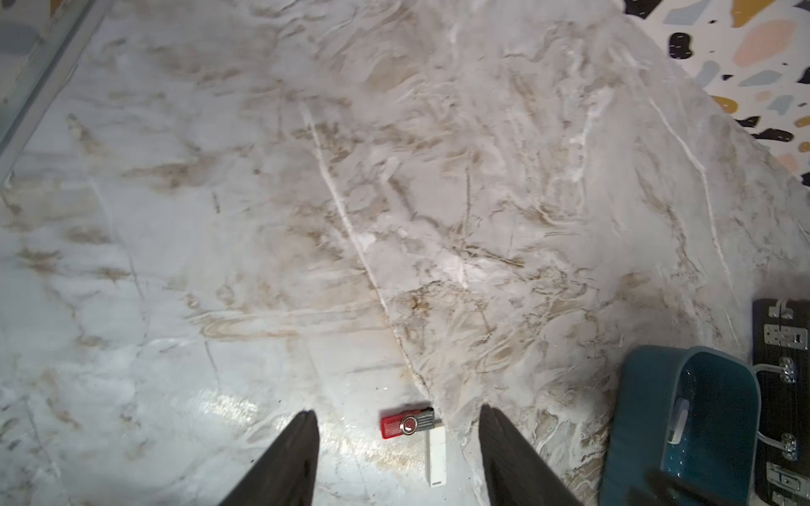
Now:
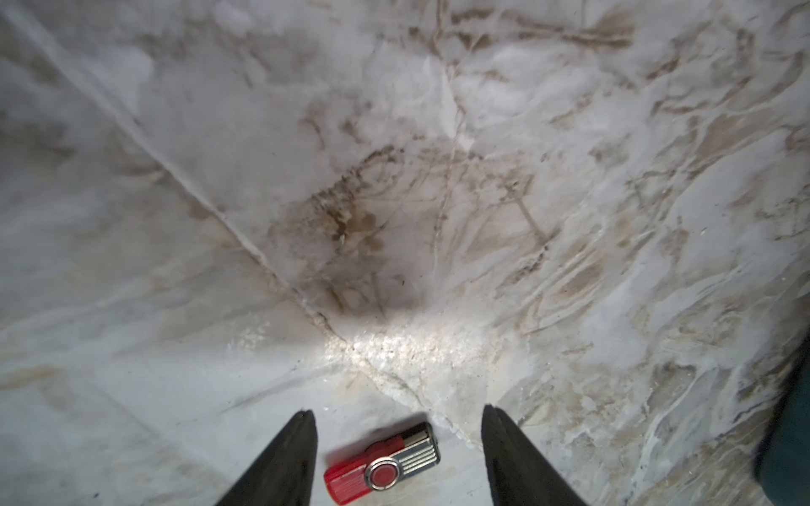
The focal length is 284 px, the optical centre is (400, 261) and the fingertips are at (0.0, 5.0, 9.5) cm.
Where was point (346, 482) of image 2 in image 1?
[390, 427]
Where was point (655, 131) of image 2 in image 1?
[533, 298]
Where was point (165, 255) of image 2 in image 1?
[354, 298]
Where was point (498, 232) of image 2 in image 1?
[472, 322]
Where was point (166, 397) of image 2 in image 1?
[329, 358]
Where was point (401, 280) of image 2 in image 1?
[433, 332]
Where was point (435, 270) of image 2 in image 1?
[446, 331]
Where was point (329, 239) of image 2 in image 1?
[411, 308]
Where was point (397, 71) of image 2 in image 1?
[446, 257]
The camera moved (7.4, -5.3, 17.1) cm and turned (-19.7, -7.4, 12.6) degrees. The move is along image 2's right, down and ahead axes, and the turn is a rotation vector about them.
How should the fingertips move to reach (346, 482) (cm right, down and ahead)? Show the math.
In image 1: (390, 427)
Lens distortion: small
Corrected for the turn = (390, 427) rotated by (19.7, 7.4, -12.6) degrees = (448, 310)
Parallax in y = 310 - 482 = -172 px
Pixels from centre = 310 - 261 = 49 px
Depth = (focal length * move down - pixels from centre * move ahead) / parallax = (284 * (-5.3) - 49 * 17.1) / (-172) = (-1505.2 - 837.9) / (-172) = -2343.1 / (-172) = 13.6 cm
Right of the camera ~ -2.6 cm
Down from the camera ~ 9.8 cm
Offset = (right, down, depth) - fingertips = (-2.6, 9.8, 13.6) - (0.0, 5.0, 9.5) = (-2.6, 4.8, 4.1) cm
Between the fingers? no
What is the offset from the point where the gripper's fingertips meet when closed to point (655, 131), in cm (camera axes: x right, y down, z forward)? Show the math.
In image 1: (533, 298)
Lens distortion: small
Corrected for the turn = (533, 298) rotated by (19.7, 7.4, -12.6) degrees = (581, 161)
Parallax in x = 581 - 655 = -74 px
Pixels from centre = 581 - 400 = 181 px
Depth = (focal length * move right - pixels from centre * move ahead) / parallax = (284 * 7.4 - 181 * 17.1) / (-74) = (2101.6 - 3095.1) / (-74) = -993.5 / (-74) = 13.4 cm
Right of the camera ~ 12.0 cm
Down from the camera ~ -5.8 cm
Offset = (right, down, depth) - fingertips = (12.0, -5.8, 13.4) - (0.0, 5.0, 9.5) = (12.0, -10.8, 3.9) cm
Between the fingers? no
